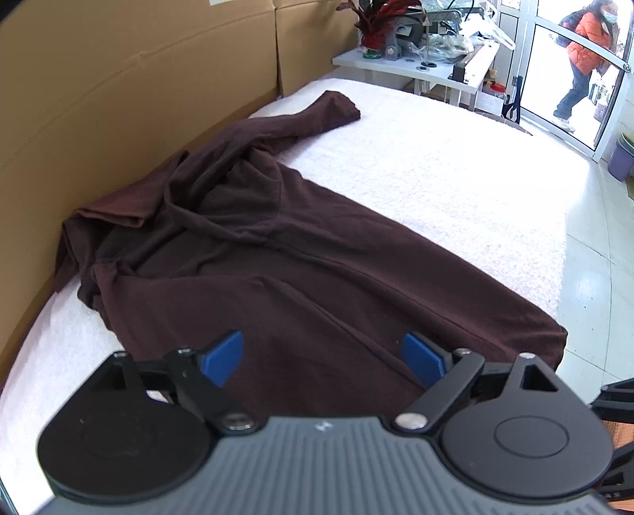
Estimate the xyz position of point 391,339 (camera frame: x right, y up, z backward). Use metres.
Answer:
(0.043, -0.049, -0.180)

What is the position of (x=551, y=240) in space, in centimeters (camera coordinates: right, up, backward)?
(22.1, 2.2, -22.3)

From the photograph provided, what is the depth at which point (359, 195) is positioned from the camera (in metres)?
0.272

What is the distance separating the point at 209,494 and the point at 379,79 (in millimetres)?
651

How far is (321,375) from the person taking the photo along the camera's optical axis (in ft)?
0.546

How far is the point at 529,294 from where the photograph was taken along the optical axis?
0.196m

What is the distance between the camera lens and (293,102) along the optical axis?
412 mm

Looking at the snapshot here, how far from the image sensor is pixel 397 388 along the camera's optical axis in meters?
0.159

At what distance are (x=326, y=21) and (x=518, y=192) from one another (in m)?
0.466

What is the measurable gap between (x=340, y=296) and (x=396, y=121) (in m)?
0.272

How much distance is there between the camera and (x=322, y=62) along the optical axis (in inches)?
19.00

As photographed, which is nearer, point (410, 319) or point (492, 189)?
point (410, 319)

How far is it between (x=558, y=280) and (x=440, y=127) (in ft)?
0.802

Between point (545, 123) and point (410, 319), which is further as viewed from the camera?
point (545, 123)

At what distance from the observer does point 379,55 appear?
493 millimetres

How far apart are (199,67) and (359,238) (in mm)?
297

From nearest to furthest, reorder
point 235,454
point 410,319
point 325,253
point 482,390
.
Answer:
point 235,454 < point 482,390 < point 410,319 < point 325,253

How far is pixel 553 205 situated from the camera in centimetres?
24.7

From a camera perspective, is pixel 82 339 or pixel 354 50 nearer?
pixel 82 339

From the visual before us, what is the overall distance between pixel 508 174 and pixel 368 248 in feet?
0.678

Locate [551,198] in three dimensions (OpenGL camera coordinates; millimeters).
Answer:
(257, 73, -254)

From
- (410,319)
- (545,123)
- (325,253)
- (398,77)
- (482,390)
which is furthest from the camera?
(545,123)

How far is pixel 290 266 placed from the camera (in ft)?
0.725
